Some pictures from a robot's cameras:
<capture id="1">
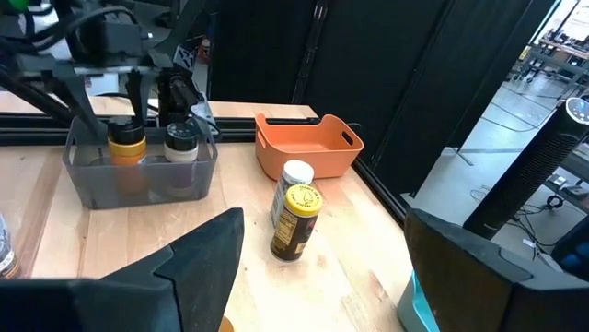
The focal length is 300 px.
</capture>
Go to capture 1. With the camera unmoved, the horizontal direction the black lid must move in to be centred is right.
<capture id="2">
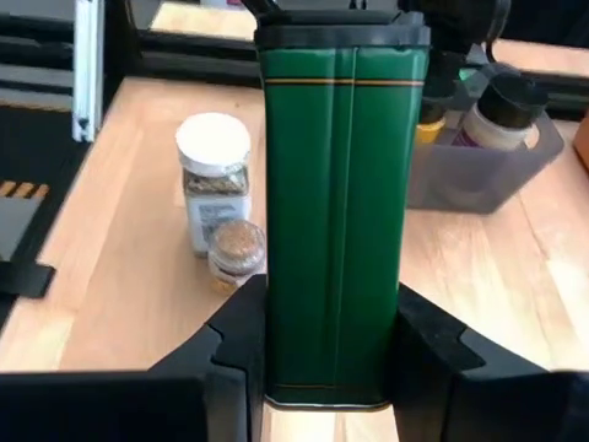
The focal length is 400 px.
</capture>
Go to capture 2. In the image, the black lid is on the right.
